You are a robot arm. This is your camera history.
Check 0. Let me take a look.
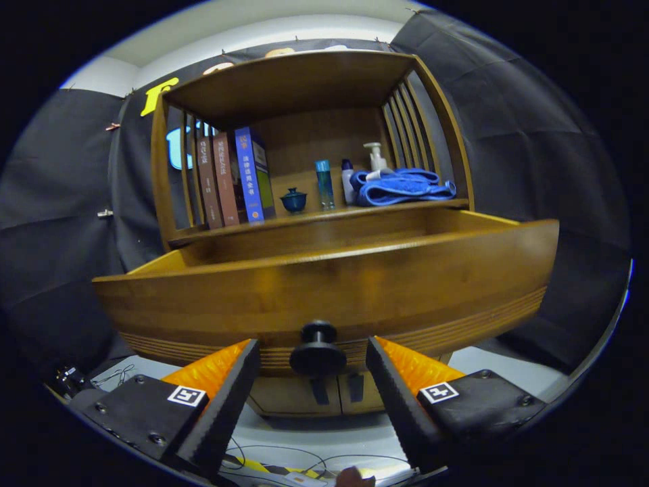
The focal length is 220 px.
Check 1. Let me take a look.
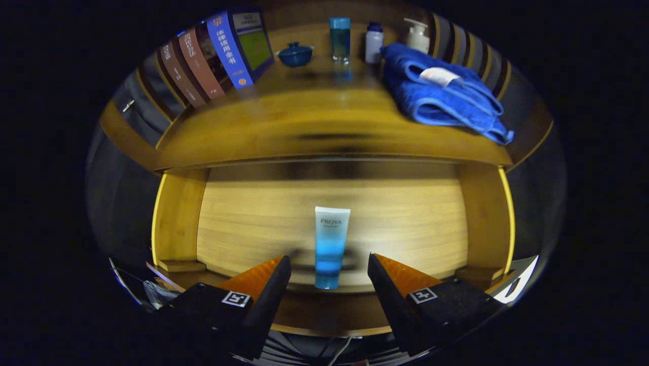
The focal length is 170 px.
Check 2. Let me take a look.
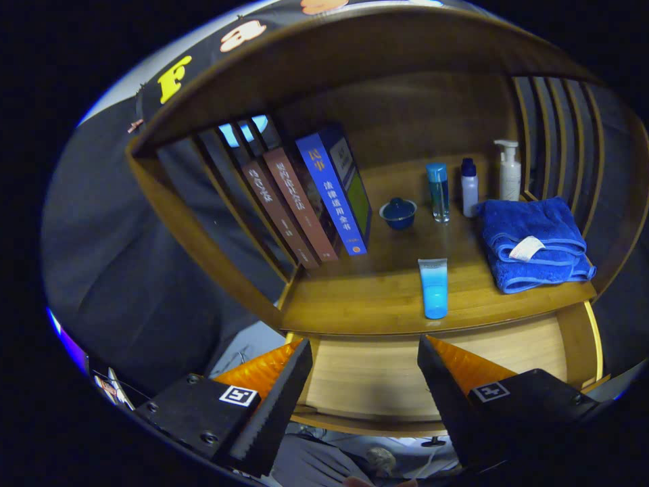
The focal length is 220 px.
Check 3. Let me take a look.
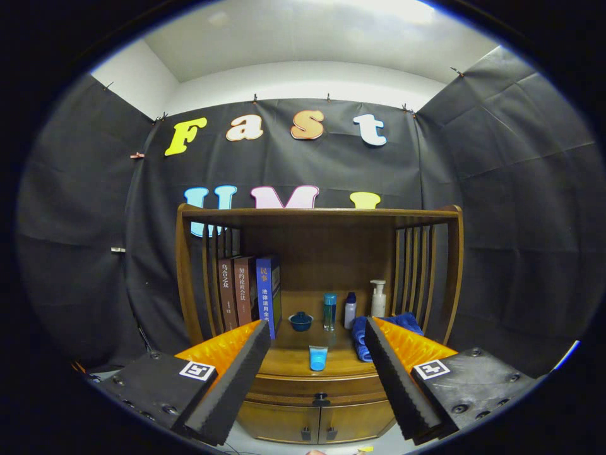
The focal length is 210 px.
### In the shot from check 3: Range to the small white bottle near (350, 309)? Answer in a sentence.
That's 59.6 cm.

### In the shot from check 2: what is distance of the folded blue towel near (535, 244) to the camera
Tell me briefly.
Maybe 20.4 cm.

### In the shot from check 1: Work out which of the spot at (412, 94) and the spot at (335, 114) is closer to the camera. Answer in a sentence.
The spot at (412, 94) is in front.

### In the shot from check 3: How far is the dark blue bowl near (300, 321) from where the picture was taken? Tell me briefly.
Depth: 58.8 cm.

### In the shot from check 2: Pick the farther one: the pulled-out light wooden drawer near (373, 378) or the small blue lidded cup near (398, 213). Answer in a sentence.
It would be the small blue lidded cup.

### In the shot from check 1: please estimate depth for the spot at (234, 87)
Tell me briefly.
23.5 cm or so.

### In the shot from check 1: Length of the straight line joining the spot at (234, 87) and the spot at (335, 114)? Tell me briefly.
24.9 cm or so.

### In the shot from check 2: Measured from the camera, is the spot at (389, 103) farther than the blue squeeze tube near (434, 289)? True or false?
true

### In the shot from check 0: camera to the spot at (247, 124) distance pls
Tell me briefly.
Close to 64.5 cm.

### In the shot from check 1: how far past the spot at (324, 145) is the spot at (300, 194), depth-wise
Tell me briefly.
9.6 cm farther.

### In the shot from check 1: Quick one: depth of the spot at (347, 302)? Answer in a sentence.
I'd say 16.4 cm.

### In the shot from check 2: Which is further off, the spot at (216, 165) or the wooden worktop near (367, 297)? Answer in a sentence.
I'd go with the wooden worktop near (367, 297).

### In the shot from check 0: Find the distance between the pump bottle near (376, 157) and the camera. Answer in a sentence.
It's roughly 57.9 cm from the lens.

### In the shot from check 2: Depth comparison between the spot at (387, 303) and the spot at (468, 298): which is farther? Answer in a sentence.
The more distant is the spot at (387, 303).

